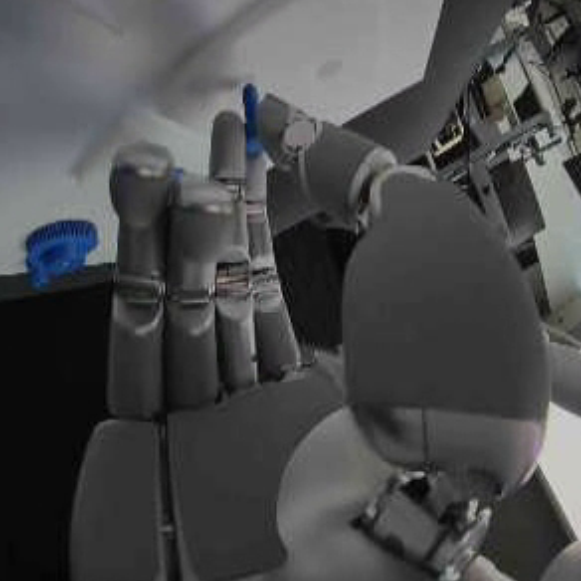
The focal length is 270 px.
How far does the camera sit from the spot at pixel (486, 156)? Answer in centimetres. 95.2 centimetres
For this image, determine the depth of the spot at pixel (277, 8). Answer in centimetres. 8.0 centimetres
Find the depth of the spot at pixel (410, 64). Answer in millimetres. 165 millimetres
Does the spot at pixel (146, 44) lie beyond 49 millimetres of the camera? Yes
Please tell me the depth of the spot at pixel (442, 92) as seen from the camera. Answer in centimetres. 24.8 centimetres
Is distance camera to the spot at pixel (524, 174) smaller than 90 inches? Yes
